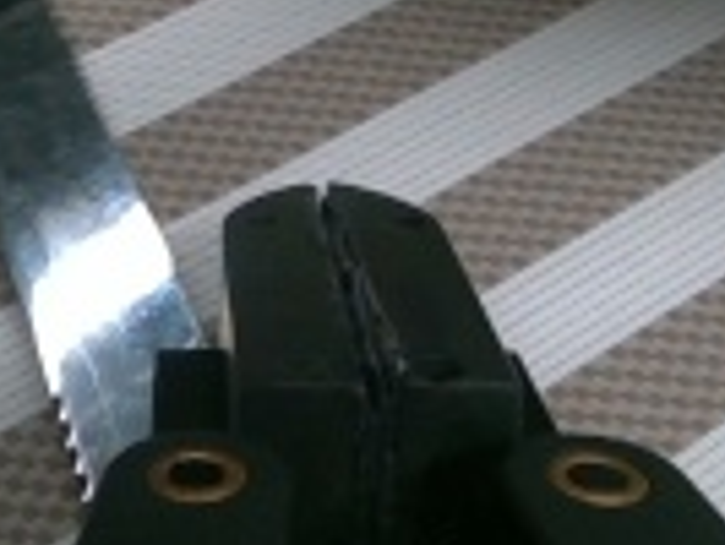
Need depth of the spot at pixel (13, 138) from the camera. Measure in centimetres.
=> 11.8 cm.
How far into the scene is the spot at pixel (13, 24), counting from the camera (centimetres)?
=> 12.4 cm.
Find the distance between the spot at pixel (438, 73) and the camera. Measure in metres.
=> 0.131 m.
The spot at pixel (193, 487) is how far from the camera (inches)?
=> 2.7 in.
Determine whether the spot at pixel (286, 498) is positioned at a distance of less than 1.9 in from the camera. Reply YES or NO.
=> NO.
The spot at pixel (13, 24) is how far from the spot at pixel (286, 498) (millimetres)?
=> 77 mm.
